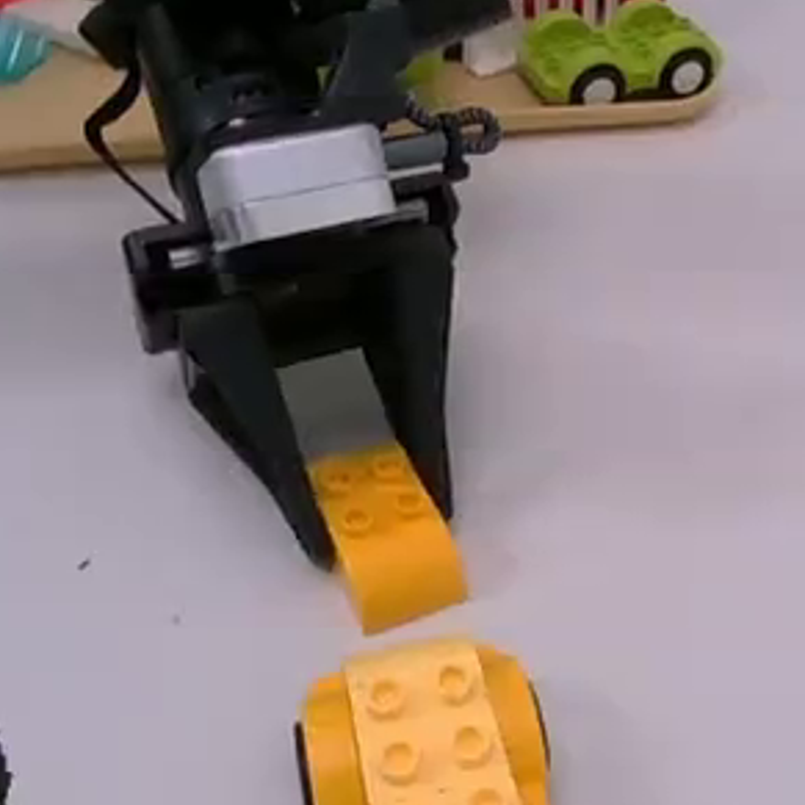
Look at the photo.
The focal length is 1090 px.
<question>Out of the green toy vehicle near <648, 51> and the yellow block near <391, 535>, which one is the farther away? Answer in JSON.</question>
<answer>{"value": "green toy vehicle"}</answer>
<question>Looking at the picture, what's the actual width of the yellow block near <391, 535>? (Unit: cm) Answer in JSON.</question>
<answer>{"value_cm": 3.2}</answer>
<question>longest dimension the yellow block near <391, 535>
(Unit: cm) Answer in JSON.</question>
<answer>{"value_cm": 5.4}</answer>
<question>How distant is the yellow block near <391, 535> from the green toy vehicle near <648, 51>? (Unit: cm) Answer in JSON.</question>
<answer>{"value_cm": 32.0}</answer>
